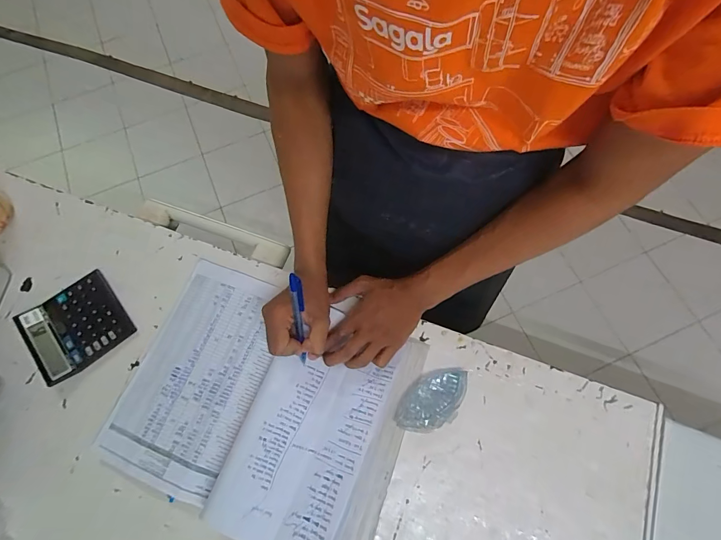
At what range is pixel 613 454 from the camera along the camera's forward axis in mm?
480

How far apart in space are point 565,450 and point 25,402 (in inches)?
29.14

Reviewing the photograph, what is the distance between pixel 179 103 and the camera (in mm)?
1817

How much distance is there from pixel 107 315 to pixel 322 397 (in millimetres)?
345

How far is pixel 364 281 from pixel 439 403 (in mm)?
197

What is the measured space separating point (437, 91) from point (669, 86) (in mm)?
150

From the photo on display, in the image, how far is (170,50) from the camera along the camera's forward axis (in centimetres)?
188.4

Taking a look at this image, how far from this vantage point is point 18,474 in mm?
470

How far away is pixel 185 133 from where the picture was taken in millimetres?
1843

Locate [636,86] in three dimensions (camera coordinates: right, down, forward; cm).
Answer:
(19.1, -12.8, 25.2)

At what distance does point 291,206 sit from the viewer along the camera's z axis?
47.6 centimetres

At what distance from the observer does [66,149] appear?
1606 millimetres

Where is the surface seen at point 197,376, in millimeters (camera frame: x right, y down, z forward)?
(-228, 149, 502)

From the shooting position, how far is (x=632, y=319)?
136.5cm

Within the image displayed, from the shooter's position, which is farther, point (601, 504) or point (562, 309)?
point (562, 309)

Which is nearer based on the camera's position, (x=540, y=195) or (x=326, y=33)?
(x=326, y=33)

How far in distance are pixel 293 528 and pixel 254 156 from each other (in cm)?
149.8

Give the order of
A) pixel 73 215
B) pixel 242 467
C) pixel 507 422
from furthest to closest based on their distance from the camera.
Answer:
pixel 73 215, pixel 507 422, pixel 242 467

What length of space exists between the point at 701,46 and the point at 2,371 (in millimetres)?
820

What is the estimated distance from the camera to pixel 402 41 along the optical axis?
0.253m

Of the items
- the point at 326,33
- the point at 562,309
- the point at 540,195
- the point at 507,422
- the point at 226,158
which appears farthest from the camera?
the point at 226,158

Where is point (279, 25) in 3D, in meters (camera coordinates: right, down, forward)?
(-0.072, -0.217, 0.316)

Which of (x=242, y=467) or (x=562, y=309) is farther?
(x=562, y=309)
